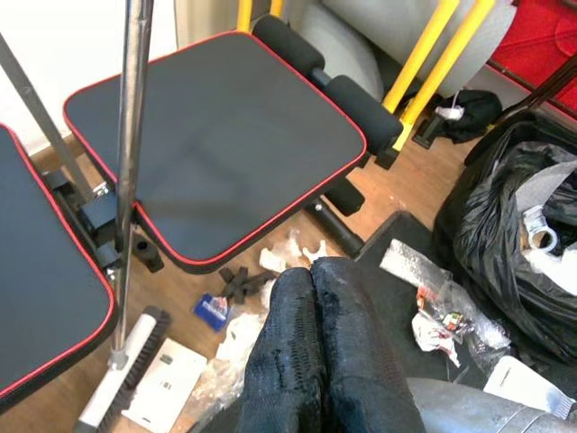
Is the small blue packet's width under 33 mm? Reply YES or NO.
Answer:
NO.
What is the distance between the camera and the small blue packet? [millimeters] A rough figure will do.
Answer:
716 mm.
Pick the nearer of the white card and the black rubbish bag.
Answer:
The white card.
